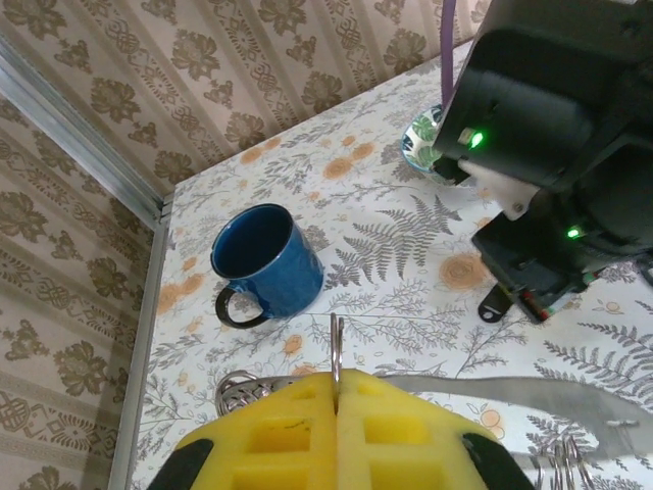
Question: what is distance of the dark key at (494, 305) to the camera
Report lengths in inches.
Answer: Looks like 12 inches.

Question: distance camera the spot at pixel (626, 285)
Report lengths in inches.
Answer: The camera is 12 inches from the spot at pixel (626, 285).

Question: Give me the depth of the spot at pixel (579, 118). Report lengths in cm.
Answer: 14 centimeters or so.

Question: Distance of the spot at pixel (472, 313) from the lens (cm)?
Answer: About 34 centimeters.

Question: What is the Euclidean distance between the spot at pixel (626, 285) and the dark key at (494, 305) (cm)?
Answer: Straight line: 10 centimeters.

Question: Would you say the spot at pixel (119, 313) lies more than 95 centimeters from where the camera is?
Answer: no

